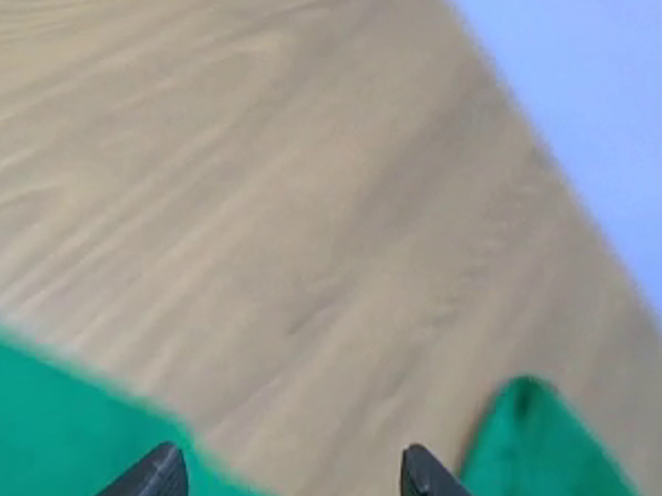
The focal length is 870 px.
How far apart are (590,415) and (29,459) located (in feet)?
1.139

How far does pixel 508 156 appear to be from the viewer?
552mm

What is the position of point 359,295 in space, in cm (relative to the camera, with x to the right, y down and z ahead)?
(1.4, 2.3, 41.5)

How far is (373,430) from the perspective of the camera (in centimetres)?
38.8

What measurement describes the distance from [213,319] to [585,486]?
0.827 feet

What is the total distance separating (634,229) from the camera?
2.206ft

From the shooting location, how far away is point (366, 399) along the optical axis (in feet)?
1.291

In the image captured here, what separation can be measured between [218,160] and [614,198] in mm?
386

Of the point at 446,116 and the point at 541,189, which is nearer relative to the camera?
the point at 446,116

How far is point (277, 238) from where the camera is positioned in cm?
39.3

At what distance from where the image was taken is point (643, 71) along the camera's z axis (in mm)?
619

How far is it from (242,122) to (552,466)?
0.807 feet

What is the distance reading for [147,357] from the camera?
12.80 inches

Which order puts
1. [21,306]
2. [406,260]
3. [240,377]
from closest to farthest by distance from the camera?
[21,306] < [240,377] < [406,260]

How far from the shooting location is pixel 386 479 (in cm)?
38.2

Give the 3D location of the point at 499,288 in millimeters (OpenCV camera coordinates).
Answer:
(95, 24, 494)

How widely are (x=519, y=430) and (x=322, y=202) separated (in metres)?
0.162

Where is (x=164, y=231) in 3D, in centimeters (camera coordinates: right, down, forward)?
(-6.7, -0.6, 35.3)

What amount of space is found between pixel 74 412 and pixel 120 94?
0.138m

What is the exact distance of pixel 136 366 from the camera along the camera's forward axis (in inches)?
12.60

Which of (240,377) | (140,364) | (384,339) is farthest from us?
(384,339)

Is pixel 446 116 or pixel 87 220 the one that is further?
pixel 446 116

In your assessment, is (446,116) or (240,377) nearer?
(240,377)
